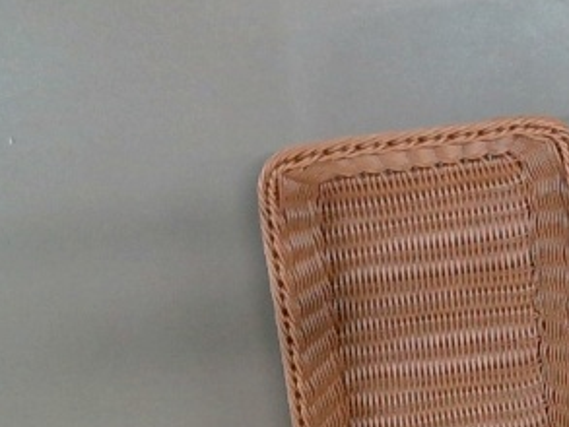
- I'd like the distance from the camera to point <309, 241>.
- Approx. 24.1 inches.
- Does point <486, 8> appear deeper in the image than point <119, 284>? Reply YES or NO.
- NO.
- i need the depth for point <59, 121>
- Approx. 25.8 inches.
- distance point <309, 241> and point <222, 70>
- Approx. 6.2 inches.
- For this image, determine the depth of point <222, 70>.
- Approx. 24.5 inches.
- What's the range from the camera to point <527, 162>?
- Approx. 22.6 inches.
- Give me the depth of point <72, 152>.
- Approx. 25.9 inches.
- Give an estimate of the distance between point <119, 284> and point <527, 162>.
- Approx. 14.1 inches.
